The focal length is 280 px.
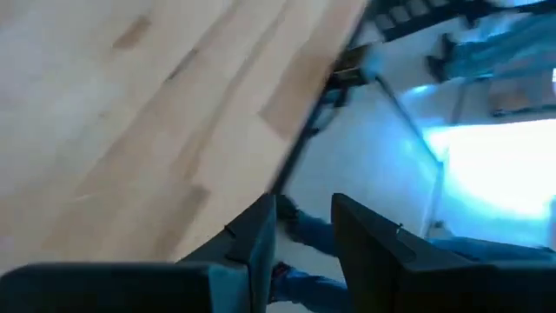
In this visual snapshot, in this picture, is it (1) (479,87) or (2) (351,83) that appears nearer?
(2) (351,83)

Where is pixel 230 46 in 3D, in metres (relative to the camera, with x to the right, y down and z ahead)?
(-0.048, -0.109, 0.272)

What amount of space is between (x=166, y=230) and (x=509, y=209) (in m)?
3.179

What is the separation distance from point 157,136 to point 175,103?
0.032m

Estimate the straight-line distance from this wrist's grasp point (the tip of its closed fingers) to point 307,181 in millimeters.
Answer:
1286

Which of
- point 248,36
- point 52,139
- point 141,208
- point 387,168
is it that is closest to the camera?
point 52,139

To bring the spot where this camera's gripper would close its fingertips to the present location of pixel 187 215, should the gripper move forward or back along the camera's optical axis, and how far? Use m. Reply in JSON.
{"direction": "forward", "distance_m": 0.131}

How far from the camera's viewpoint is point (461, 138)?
2548 mm

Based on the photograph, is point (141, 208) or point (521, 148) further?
point (521, 148)

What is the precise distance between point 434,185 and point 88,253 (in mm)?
2409

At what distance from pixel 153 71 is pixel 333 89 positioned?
20.8 cm

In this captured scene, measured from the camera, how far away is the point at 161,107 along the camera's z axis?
230mm

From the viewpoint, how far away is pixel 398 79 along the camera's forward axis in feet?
6.320

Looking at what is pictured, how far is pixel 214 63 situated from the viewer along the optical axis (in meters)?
0.261

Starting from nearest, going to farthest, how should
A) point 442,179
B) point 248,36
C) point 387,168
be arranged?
point 248,36 < point 387,168 < point 442,179

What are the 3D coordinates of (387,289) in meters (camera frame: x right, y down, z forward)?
(0.024, 0.029, 0.063)

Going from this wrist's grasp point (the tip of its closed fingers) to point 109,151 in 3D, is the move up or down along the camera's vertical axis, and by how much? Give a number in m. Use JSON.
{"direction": "up", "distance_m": 0.024}

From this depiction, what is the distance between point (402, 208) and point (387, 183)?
243 mm

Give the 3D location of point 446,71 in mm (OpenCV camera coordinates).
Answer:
(1313, -691, 2209)

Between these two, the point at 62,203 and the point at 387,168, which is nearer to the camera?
the point at 62,203

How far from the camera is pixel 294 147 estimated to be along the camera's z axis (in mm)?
317

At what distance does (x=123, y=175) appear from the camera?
0.212 m

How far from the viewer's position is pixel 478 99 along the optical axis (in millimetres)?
2822

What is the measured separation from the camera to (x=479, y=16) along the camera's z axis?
60.2 cm

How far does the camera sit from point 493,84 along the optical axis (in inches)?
111.54

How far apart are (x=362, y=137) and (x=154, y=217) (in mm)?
1560

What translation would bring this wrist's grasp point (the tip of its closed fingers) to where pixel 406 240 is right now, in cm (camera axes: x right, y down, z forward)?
(2.0, 0.1, -4.1)
